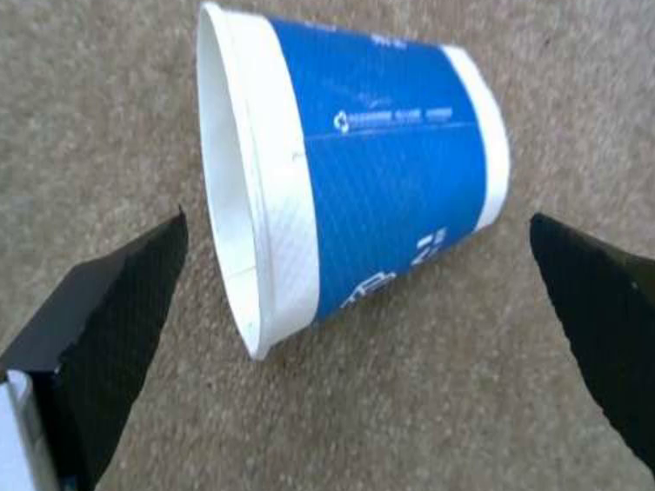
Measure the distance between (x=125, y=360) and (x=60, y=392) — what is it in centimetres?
2.0

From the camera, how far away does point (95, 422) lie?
77 mm

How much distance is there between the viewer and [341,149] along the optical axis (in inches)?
4.78

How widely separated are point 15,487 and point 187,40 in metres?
0.166

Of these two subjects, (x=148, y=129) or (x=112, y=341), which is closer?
(x=112, y=341)

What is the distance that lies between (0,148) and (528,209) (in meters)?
0.226

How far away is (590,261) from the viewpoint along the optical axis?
0.099m

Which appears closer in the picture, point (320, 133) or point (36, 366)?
point (36, 366)

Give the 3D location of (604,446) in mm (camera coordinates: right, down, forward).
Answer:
(113, 61, 172)

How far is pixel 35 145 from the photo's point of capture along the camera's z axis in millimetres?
167

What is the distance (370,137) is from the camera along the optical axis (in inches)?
4.99

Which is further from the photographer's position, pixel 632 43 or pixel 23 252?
pixel 632 43

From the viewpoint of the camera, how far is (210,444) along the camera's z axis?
149mm

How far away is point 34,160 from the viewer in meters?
0.166

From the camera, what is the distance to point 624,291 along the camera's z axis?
0.088m

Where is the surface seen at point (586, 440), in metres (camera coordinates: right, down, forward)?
(0.105, 0.059, 0.172)

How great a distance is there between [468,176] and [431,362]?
58mm

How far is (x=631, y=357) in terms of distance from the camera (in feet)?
0.284

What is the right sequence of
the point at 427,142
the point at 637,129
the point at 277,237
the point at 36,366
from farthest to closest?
1. the point at 637,129
2. the point at 427,142
3. the point at 277,237
4. the point at 36,366

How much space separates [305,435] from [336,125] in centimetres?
8.6

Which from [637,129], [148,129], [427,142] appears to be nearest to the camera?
[427,142]

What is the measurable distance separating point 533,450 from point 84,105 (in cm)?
21.2

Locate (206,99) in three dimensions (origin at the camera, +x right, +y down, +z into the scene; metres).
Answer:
(-0.046, -0.042, 0.159)
